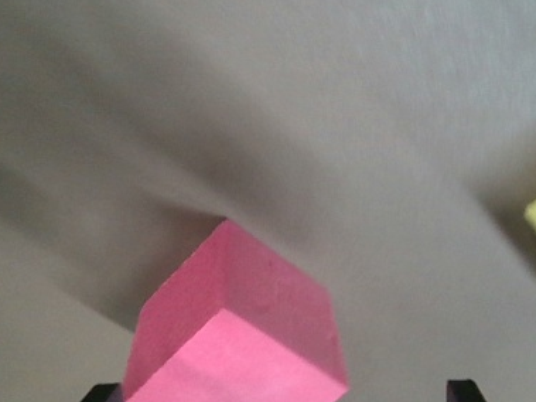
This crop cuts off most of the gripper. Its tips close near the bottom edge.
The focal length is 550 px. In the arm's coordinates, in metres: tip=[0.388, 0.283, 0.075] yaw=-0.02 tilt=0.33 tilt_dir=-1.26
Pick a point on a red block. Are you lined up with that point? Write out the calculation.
Red block: at (236, 363)
Going straight down, the gripper lands at: (281, 323)
Error right in the picture ≈ -0.016 m
Error up in the picture ≈ -0.007 m
Picture right, in the arm's axes = (cos(yaw), sin(yaw)) = (cos(-0.02), sin(-0.02)) = (1.000, -0.020)
Picture up, in the arm's axes = (-sin(yaw), cos(yaw)) = (0.020, 1.000)
Move = error right × picture right + error up × picture up = -0.016 × (1.000, -0.020) + (-0.007) × (0.020, 1.000) = (-0.016, -0.007) m
New position = tip + move = (0.388, 0.283) + (-0.016, -0.007) = (0.372, 0.276) m
Distance to move = √((-0.016)² + (-0.007)²) = 0.017 m
Lined up (within 0.02 m)? 0.017 < 0.02, so yes
